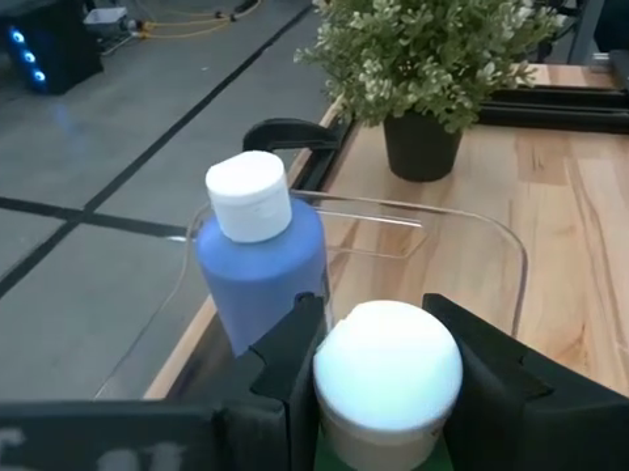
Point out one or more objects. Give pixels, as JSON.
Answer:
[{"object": "clear container", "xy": [494, 255]}]

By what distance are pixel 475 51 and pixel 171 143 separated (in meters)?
2.14

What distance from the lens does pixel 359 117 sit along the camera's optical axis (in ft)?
1.04

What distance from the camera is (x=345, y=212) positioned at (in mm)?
384

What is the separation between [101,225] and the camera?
1.77 meters

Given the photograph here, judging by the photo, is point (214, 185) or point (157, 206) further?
point (157, 206)

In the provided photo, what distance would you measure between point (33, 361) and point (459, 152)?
4.581 feet

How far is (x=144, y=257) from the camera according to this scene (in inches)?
62.84

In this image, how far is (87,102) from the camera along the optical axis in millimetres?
2724

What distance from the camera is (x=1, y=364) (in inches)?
51.63

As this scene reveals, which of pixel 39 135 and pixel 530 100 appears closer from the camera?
pixel 530 100

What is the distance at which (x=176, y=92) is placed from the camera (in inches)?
106.73

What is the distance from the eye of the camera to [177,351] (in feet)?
0.89

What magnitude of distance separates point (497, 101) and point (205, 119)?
2120mm

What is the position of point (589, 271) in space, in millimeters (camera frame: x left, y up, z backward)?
(-204, -27, -302)

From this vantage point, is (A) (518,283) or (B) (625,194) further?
(B) (625,194)

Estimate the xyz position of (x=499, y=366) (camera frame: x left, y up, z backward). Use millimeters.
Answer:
(-30, -21, -66)

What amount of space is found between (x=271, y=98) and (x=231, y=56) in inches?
33.15
